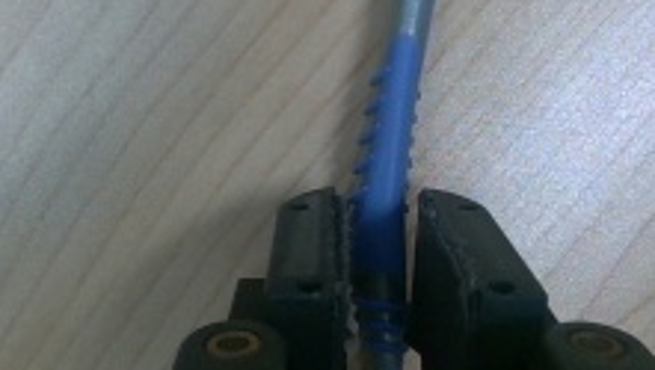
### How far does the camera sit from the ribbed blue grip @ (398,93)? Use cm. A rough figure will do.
The distance between the lens and the ribbed blue grip @ (398,93) is 10 centimetres.

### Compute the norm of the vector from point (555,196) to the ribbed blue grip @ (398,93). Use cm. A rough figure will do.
Taking depth into account, point (555,196) and the ribbed blue grip @ (398,93) are 3 centimetres apart.

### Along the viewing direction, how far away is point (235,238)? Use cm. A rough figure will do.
From the lens, point (235,238) is about 11 centimetres away.

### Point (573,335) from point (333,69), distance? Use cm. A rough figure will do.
Taking depth into account, point (573,335) and point (333,69) are 6 centimetres apart.

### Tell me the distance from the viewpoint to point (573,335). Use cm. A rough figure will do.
In camera coordinates, point (573,335) has a depth of 7 centimetres.

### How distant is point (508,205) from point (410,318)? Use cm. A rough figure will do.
distance from point (410,318) to point (508,205) is roughly 3 centimetres

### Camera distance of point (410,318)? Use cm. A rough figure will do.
In camera coordinates, point (410,318) has a depth of 9 centimetres.

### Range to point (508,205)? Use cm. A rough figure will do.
The z-distance from the camera to point (508,205) is 11 centimetres.

